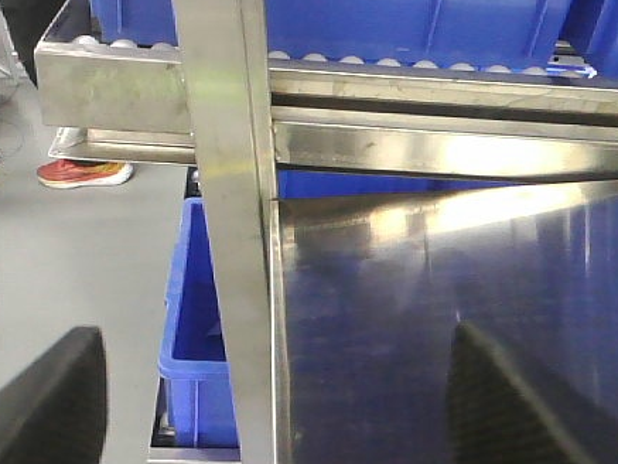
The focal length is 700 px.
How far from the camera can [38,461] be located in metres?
0.09

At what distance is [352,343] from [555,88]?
309 mm

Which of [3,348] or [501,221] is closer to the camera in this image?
[501,221]

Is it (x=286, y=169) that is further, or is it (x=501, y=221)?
(x=286, y=169)

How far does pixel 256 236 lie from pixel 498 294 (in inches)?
8.49

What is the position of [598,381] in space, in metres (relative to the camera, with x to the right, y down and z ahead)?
(0.170, 0.087, 0.426)

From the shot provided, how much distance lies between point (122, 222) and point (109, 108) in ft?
4.46

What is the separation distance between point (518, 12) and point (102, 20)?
388 mm

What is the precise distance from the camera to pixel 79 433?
102 millimetres

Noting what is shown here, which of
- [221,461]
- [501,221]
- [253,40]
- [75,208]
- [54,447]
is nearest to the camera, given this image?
[54,447]

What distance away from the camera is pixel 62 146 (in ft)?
2.02

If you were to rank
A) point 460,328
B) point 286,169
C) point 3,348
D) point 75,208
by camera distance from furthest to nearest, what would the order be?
point 75,208
point 3,348
point 286,169
point 460,328

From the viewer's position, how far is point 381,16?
0.65 metres

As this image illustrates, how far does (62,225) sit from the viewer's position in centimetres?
189.4

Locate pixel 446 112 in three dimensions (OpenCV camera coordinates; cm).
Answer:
(12.0, -10.5, 61.4)

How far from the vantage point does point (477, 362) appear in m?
0.11

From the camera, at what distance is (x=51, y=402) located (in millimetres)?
91

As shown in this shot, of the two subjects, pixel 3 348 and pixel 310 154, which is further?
pixel 3 348

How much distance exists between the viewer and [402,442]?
392 millimetres

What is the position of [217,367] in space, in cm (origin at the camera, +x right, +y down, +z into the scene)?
(-10.7, 15.7, 82.0)

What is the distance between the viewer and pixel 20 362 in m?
1.52

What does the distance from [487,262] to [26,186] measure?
1826 mm

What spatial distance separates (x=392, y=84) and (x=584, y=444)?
53.5cm
